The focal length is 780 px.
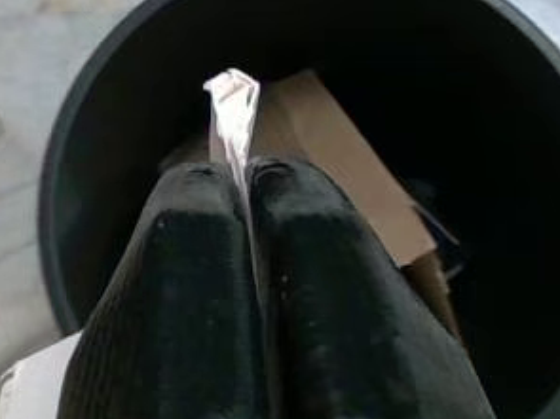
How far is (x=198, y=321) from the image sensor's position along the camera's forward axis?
0.201ft

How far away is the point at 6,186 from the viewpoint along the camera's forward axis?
2.188 ft

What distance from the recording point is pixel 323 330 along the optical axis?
0.204 feet

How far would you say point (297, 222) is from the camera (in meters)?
0.072

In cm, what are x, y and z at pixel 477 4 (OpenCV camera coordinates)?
(10.1, -10.6, 40.2)

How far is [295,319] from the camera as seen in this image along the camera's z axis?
0.064 metres

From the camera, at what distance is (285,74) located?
523 millimetres

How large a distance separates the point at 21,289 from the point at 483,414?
0.644m

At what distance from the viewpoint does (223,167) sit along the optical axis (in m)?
0.091

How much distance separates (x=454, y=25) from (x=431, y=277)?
5.58 inches

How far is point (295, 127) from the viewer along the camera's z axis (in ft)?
1.595

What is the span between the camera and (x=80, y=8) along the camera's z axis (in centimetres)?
68.7

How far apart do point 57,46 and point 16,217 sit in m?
0.162

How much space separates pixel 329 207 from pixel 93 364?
0.087ft

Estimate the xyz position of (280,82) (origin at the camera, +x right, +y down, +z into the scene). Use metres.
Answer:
(-0.001, -0.088, 0.526)

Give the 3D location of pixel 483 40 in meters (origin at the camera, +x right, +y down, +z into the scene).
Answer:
(0.108, -0.092, 0.422)
